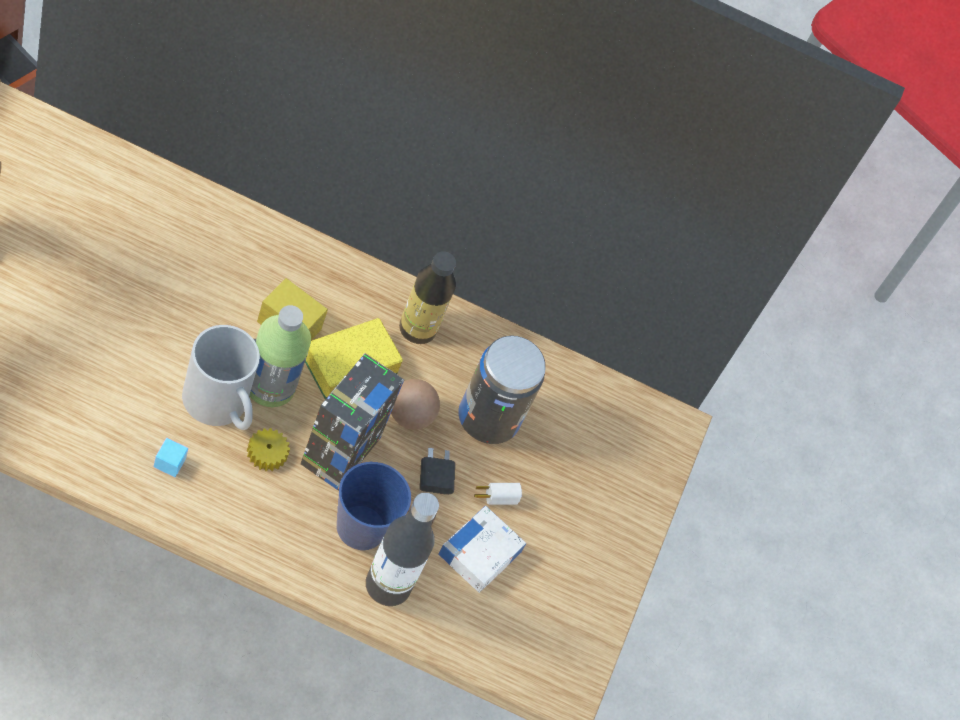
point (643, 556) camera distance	2.9 metres
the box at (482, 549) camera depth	2.8 metres
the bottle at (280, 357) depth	2.7 metres
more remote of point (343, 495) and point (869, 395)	point (869, 395)
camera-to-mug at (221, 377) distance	2.8 metres
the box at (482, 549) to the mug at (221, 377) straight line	0.4 metres
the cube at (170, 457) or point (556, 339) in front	the cube at (170, 457)
